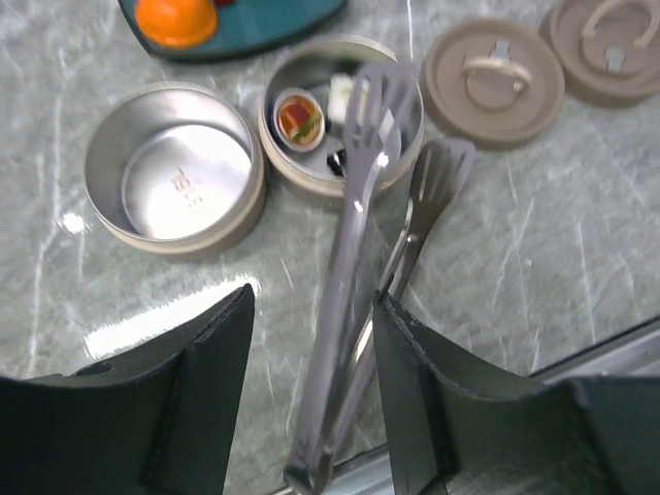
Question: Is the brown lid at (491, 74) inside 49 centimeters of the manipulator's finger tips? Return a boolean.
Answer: true

